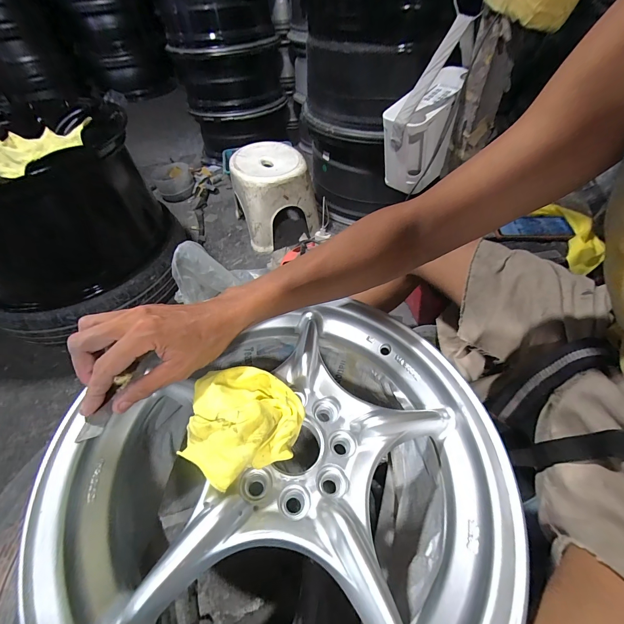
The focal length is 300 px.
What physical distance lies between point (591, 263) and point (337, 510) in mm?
726

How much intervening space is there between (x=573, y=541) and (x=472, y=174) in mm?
358

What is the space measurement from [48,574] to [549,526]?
0.462 meters

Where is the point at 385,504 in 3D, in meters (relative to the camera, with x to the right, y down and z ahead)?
(0.098, 0.255, 0.401)

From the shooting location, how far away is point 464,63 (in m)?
0.579

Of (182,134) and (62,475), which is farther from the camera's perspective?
(182,134)

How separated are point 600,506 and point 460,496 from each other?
12.2 centimetres

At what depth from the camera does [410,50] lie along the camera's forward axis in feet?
2.240

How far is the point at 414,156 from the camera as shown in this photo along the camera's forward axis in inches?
25.11

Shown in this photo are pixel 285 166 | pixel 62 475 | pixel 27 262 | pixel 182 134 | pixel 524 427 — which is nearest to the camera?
pixel 62 475

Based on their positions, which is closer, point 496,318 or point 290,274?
point 290,274

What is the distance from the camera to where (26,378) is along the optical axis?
716 millimetres

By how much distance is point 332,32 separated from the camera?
2.197 feet

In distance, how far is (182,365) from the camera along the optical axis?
289mm

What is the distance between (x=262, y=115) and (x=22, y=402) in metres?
1.178

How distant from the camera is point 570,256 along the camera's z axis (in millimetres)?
632

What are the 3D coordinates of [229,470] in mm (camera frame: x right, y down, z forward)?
(-68, 130, 246)

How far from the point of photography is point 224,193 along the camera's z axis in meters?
1.162

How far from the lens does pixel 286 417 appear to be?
0.941ft

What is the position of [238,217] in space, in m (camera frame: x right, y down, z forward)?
(-0.262, -0.340, 1.080)

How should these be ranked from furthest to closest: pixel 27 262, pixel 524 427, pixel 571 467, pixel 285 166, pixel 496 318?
pixel 285 166 > pixel 27 262 > pixel 496 318 > pixel 524 427 > pixel 571 467

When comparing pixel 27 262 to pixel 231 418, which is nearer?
pixel 231 418

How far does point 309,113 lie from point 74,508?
3.193 ft
